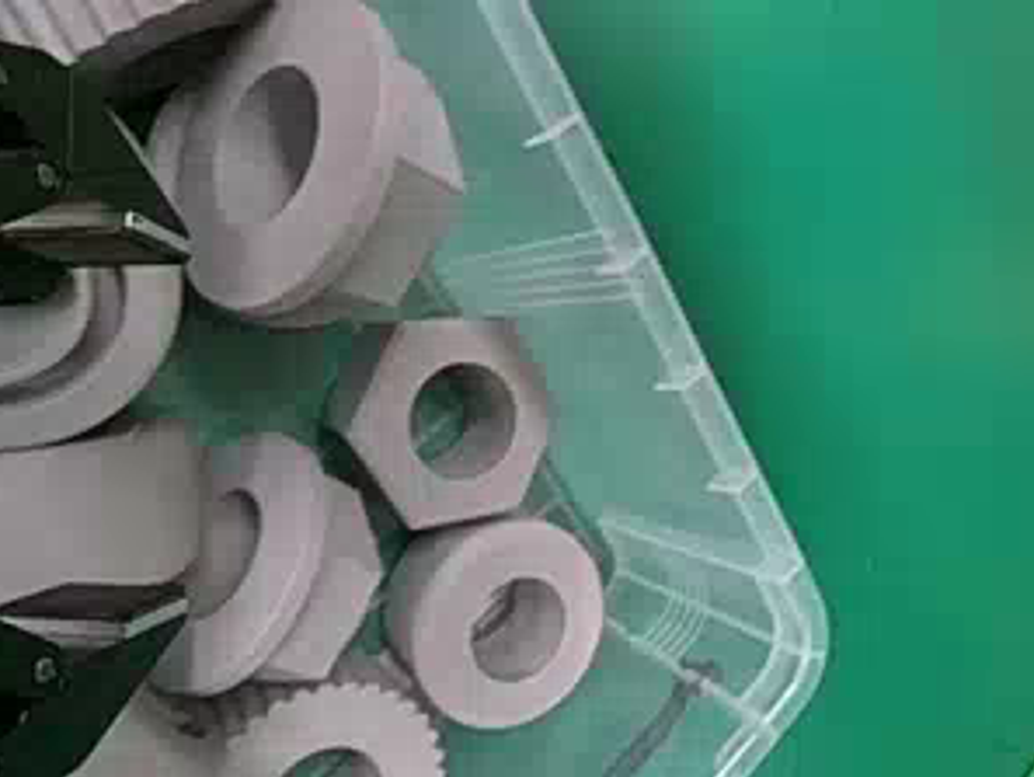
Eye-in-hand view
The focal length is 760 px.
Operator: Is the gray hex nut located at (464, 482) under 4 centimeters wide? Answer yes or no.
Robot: no
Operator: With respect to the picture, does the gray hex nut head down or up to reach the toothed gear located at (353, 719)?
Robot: down
